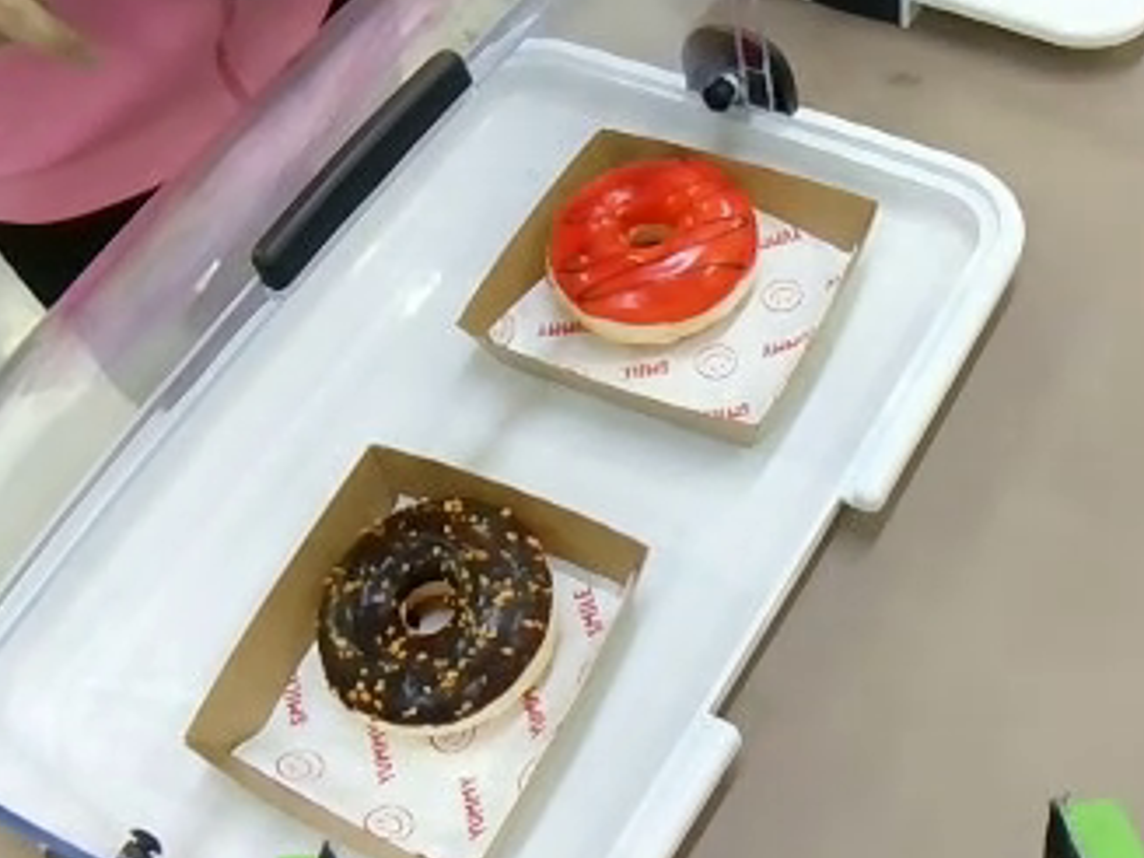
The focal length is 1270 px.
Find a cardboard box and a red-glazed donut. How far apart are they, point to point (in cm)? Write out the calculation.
Cardboard box: pixel (613, 369), depth ≈ 53.0 cm
Red-glazed donut: pixel (652, 253), depth ≈ 53.0 cm
Difference in the image plane ≈ 5.2 cm
Depth difference = 53.0 - 53.0 = 0.0 cm
Straight-line distance = √(difference in the image plane² + depth difference²) = √(5.2² + 0.0²) = 5.2 cm
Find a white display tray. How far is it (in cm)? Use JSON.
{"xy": [71, 695], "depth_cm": 49.6}
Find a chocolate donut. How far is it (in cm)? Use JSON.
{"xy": [435, 625], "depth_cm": 45.8}
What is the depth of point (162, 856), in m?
0.448
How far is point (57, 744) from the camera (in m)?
0.484
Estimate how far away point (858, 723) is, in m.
0.452
